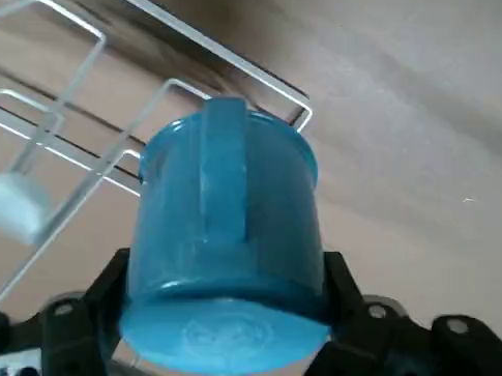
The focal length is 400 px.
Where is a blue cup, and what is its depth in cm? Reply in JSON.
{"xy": [227, 280], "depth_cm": 10.7}
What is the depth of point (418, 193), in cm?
30.3
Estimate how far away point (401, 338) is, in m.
0.096
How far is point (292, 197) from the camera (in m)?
0.131
